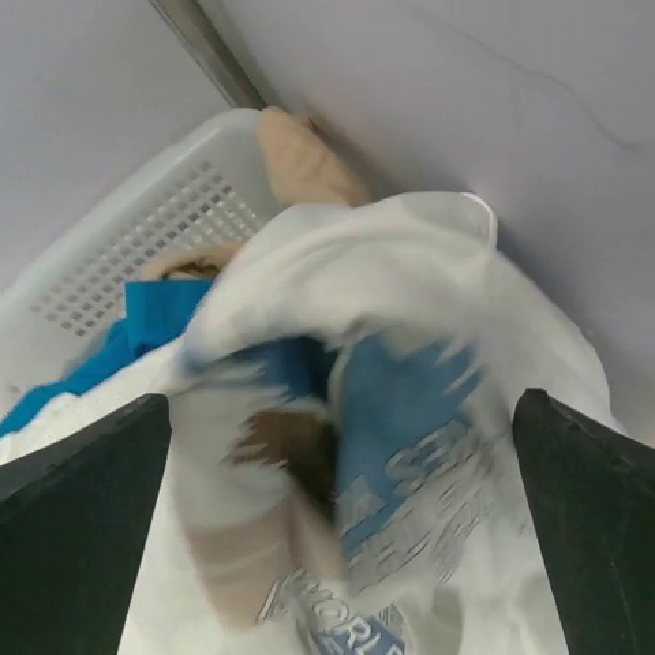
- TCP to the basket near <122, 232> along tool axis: 0.245 m
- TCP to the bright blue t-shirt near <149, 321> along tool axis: 0.112 m
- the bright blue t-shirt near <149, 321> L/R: left
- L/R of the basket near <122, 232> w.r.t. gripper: left
